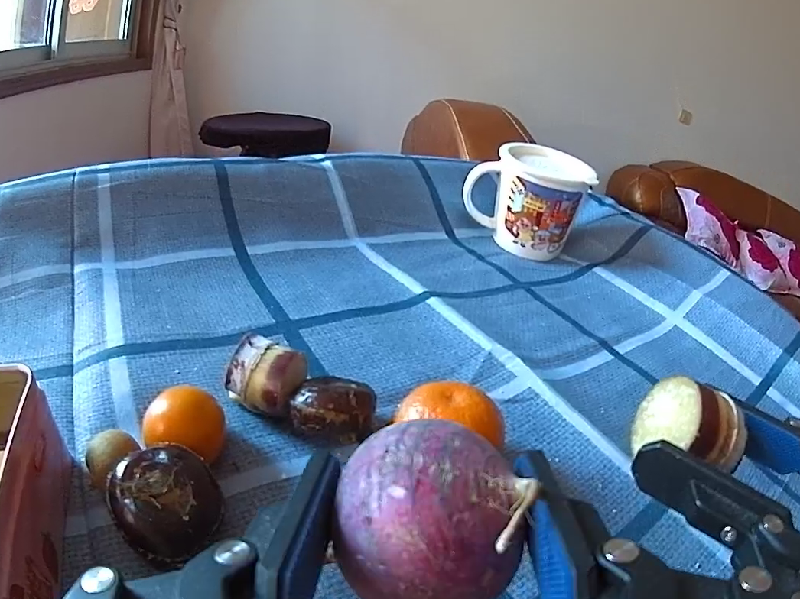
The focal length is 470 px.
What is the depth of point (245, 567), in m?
0.07
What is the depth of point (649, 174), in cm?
227.3
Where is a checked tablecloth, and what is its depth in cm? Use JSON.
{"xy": [364, 280], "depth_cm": 34.6}
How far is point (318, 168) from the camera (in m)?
0.41
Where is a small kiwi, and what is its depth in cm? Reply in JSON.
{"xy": [109, 455], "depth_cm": 14.4}
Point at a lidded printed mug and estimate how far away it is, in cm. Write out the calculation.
Position in the image: (536, 211)
Edge pixels: (471, 169), (573, 221)
Apparent size = √((573 − 471)² + (221 − 169)²) = 114 px
Real size ≈ 11.2 cm
Distance from the camera = focal length × real size ÷ apparent size = 470 × 11.2 ÷ 114 = 46.2 cm
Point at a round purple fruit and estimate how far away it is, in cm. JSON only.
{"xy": [425, 520], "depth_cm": 8.8}
